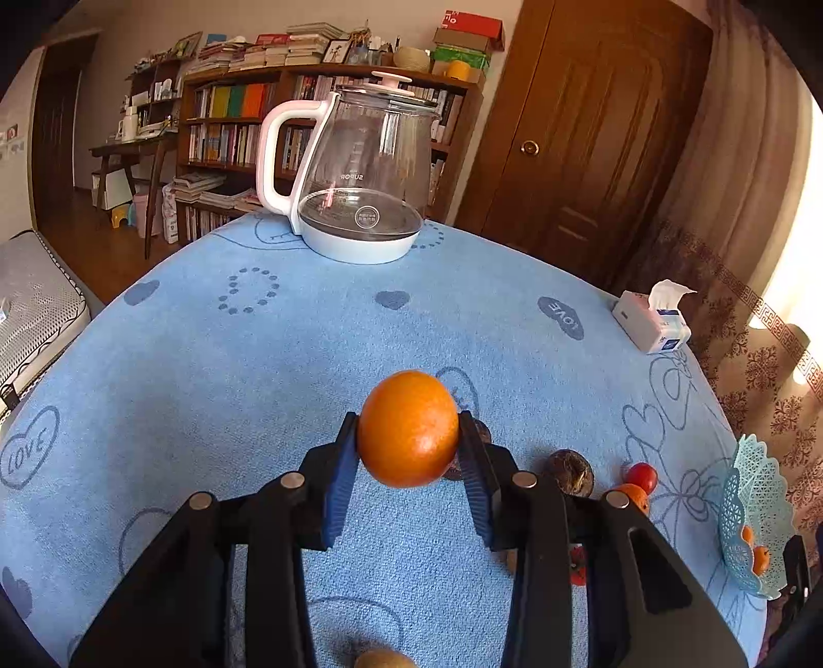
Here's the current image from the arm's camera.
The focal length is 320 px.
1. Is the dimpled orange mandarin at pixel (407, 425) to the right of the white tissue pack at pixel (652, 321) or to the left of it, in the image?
Left.
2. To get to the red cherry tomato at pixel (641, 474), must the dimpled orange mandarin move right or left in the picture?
Right.
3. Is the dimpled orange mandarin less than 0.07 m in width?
Yes.
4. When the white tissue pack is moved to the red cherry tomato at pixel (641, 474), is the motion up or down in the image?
Down.
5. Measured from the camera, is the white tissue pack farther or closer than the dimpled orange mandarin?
Farther.
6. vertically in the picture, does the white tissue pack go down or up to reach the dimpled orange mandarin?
Down.
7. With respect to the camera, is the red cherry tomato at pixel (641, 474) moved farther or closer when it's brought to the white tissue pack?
Farther.
